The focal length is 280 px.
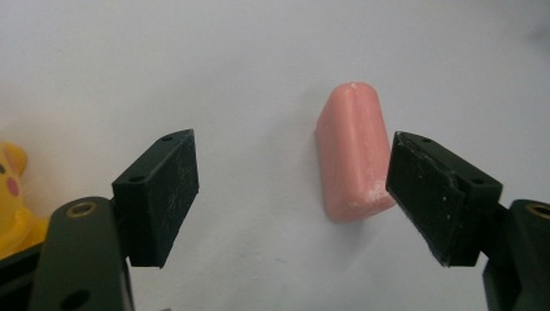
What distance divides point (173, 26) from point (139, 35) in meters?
0.029

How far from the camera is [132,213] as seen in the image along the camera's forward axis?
7.3cm

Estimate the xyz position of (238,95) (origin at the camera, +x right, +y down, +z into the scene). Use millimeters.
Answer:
(-28, -47, 220)

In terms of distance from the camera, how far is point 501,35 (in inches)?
10.66

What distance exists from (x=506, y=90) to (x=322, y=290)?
0.782ft

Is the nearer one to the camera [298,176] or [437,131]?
[298,176]

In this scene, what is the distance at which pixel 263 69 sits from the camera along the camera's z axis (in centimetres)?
23.2

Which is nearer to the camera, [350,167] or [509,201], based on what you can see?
[350,167]

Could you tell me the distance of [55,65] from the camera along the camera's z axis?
21.7cm

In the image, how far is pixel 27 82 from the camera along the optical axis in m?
0.209

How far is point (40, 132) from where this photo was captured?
19.4 centimetres

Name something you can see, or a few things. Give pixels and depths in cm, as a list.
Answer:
- white mat (260, 58): 23.5 cm
- yellow toy (14, 195): 13.8 cm
- pink block (353, 156): 15.1 cm

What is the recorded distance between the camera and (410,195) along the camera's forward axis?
0.092 meters

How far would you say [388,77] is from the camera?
0.785 feet

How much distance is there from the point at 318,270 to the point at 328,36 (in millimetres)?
194

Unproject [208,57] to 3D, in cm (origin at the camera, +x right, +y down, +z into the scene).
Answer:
(-5.4, -8.1, 23.2)

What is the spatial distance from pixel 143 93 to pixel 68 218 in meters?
0.167

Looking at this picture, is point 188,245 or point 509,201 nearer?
point 188,245
